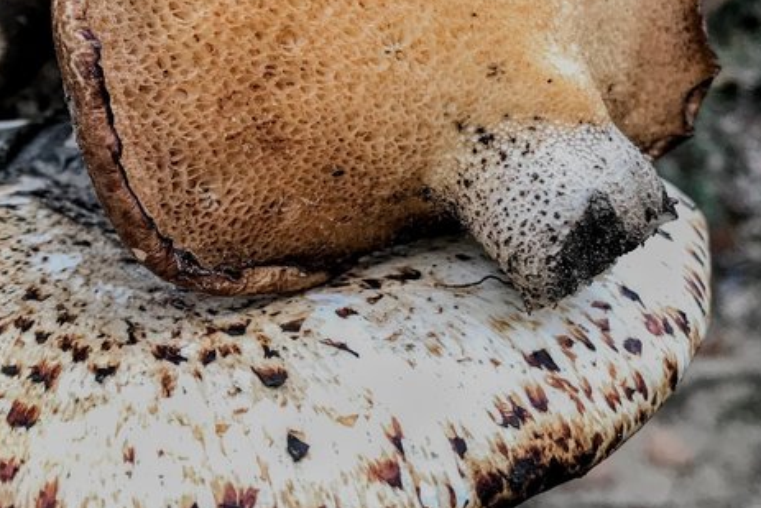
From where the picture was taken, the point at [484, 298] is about 28.4 centimeters away.
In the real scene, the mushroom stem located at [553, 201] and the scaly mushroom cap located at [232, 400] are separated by 7.0 centimeters, point to point.
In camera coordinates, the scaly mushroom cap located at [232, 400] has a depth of 25.7 centimeters.
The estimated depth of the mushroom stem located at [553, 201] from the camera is 27.5 centimeters.
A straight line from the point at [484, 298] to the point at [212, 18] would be 7.6 centimeters long.
